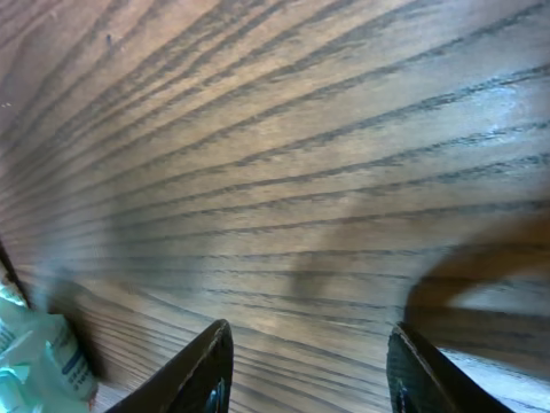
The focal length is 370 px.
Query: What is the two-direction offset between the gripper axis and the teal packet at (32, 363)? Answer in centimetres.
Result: Go 15.2 centimetres to the left and 9.2 centimetres down.
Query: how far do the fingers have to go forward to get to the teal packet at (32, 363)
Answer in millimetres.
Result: 75 millimetres.
